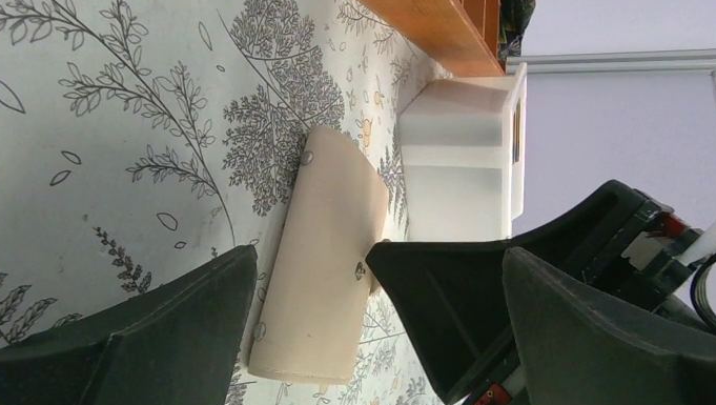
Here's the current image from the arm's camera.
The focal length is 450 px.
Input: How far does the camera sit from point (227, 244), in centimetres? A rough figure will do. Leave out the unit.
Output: 16
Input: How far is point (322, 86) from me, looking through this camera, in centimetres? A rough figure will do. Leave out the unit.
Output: 22
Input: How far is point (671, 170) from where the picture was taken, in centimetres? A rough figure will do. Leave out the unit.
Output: 72
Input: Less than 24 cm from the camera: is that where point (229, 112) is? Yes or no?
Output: yes
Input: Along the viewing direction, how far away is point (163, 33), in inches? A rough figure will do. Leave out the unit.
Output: 5
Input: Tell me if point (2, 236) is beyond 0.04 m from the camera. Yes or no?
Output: yes
